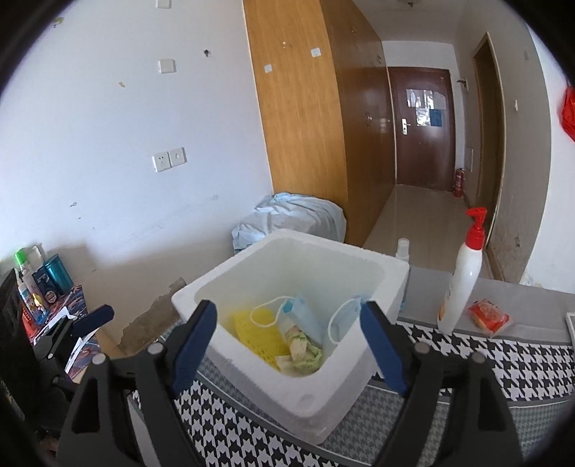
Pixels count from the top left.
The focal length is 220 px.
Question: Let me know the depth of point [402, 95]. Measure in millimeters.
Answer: 2500 millimeters

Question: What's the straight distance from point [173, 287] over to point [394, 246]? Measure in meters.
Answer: 1.750 meters

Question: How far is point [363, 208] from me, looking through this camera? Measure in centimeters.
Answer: 170.9 centimeters

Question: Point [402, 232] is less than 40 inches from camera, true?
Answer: No

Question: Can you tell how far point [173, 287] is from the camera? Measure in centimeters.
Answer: 108.0 centimeters

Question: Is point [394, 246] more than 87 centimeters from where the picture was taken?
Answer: Yes

